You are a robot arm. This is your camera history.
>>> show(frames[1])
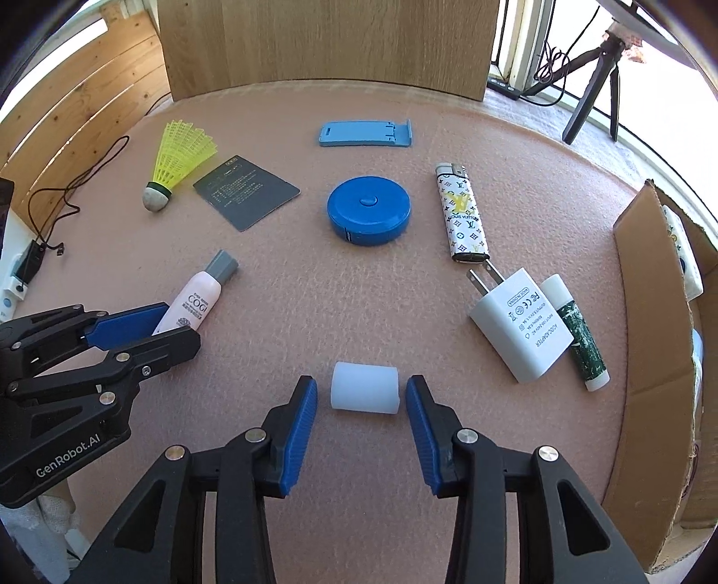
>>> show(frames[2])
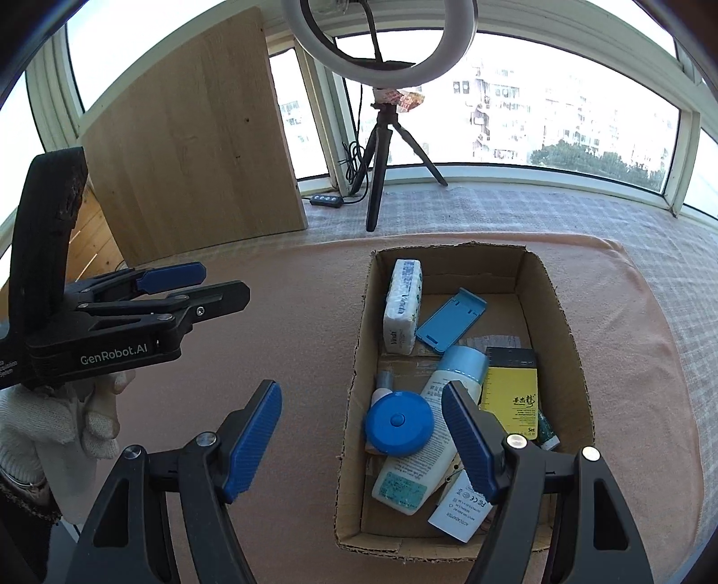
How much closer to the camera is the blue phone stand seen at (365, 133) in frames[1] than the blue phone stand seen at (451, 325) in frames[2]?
0.065 metres.
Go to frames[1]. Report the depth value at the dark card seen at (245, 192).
0.183 metres.
